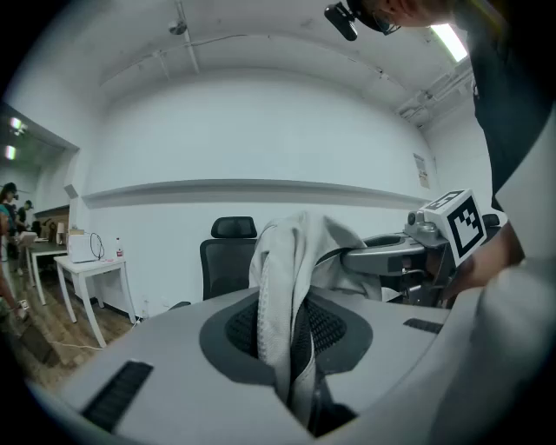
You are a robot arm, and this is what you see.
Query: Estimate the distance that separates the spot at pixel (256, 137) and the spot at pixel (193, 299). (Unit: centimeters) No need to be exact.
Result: 150 cm
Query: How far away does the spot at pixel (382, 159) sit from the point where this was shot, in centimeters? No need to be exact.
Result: 119 cm
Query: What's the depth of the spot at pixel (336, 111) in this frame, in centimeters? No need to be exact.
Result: 113 cm
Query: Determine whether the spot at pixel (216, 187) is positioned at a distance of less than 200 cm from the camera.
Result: yes
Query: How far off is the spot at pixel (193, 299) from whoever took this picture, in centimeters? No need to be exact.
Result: 94 cm
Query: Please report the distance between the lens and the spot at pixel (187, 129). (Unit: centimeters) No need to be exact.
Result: 89 cm
